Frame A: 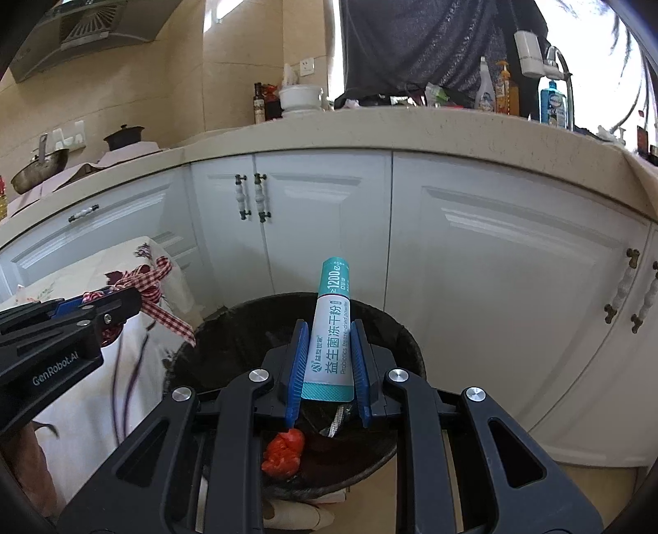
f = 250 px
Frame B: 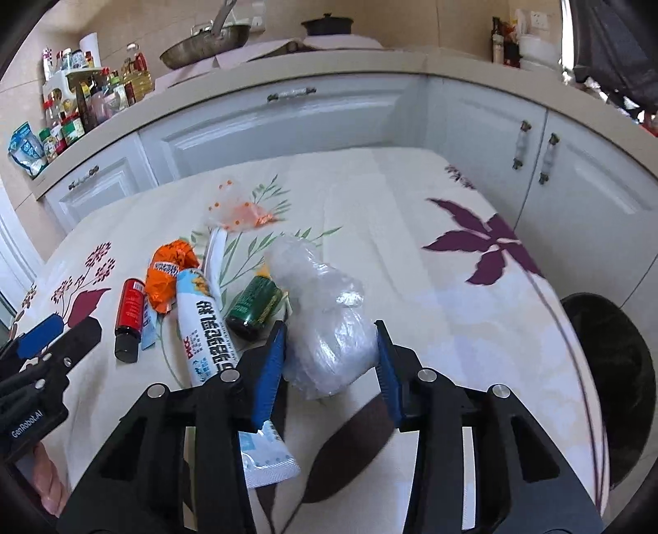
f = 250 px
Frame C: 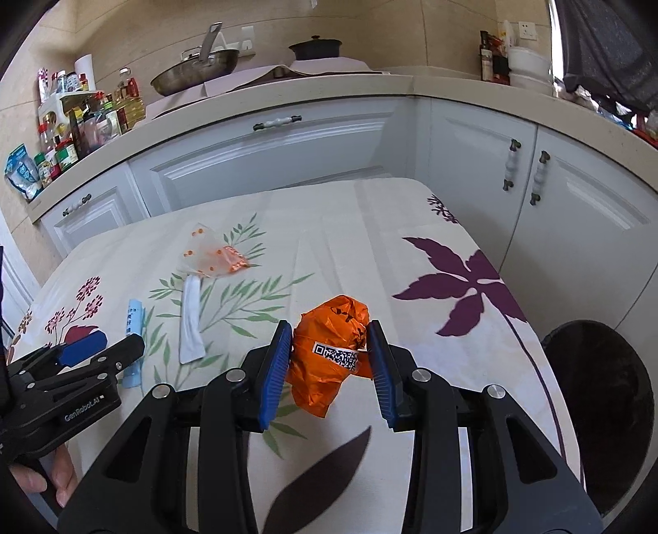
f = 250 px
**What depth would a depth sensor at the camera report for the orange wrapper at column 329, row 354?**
10.3 centimeters

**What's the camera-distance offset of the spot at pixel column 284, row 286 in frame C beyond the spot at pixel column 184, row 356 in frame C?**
5.5 centimeters

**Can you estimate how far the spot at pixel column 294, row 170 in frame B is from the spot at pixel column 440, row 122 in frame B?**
56.6 centimeters

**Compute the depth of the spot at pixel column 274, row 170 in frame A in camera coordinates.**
51.6 centimeters

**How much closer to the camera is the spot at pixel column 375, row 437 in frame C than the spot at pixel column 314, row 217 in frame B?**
12.3 centimeters

